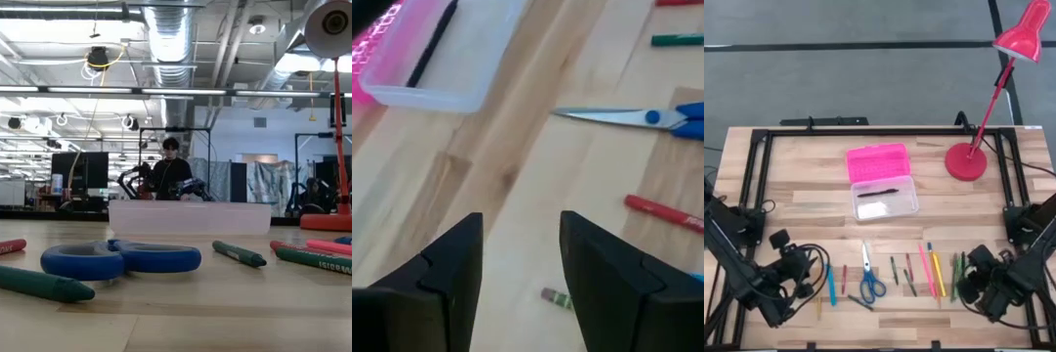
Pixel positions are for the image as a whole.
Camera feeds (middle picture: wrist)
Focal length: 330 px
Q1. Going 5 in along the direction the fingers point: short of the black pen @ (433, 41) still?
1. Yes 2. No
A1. 1. Yes

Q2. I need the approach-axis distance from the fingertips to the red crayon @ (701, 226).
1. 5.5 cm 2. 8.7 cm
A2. 2. 8.7 cm

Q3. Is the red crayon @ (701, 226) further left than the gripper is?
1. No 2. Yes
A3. 1. No

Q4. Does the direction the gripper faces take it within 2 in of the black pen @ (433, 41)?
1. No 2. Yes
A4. 1. No

